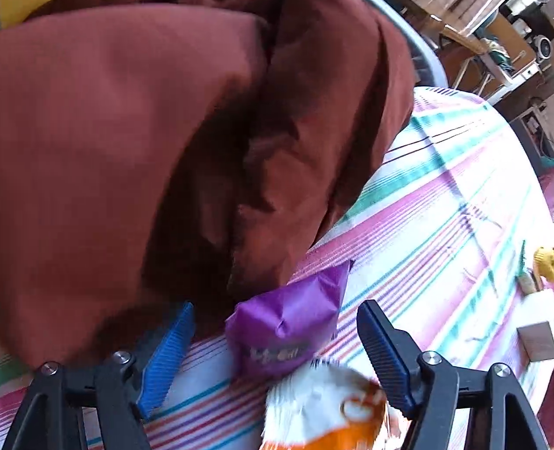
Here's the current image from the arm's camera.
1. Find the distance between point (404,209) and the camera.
I'd say 0.194 meters.
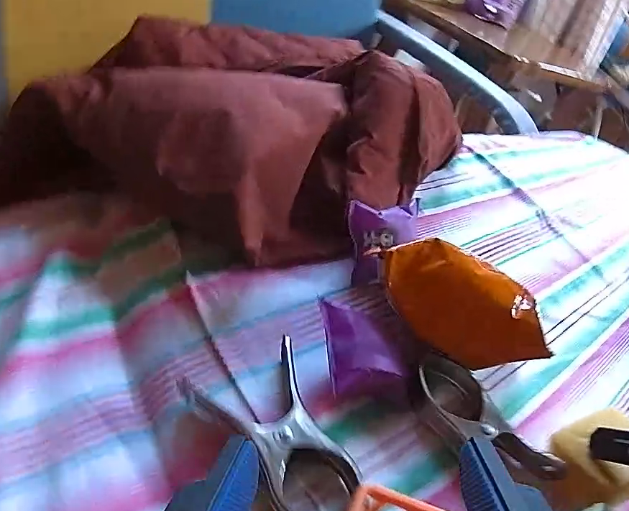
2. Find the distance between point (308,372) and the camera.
I'd say 0.247 meters.
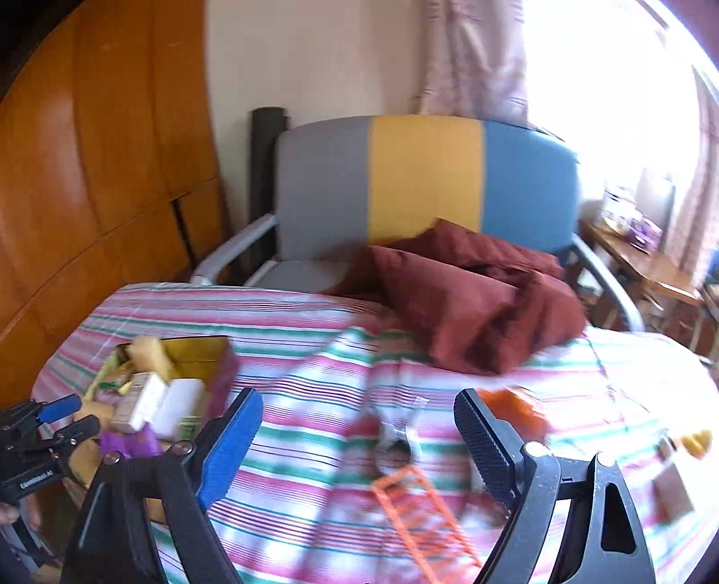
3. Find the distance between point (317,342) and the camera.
I'd say 0.421 meters.
